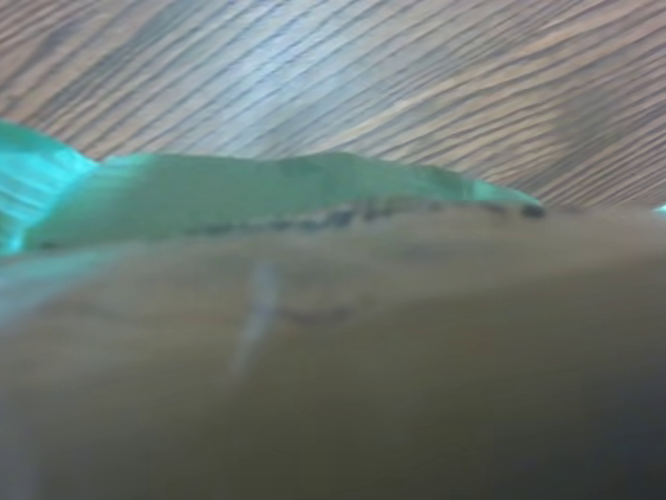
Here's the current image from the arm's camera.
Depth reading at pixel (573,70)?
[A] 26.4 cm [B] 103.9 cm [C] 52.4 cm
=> [A] 26.4 cm
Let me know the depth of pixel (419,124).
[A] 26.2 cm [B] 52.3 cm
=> [A] 26.2 cm
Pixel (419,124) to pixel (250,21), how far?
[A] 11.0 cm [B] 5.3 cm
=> [A] 11.0 cm
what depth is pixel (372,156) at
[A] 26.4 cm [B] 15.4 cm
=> [A] 26.4 cm
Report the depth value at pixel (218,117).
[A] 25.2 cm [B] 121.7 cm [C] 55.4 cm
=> [A] 25.2 cm
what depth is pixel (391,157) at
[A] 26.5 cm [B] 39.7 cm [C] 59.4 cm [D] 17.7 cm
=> [A] 26.5 cm
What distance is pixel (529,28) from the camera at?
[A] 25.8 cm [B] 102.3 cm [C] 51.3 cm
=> [A] 25.8 cm
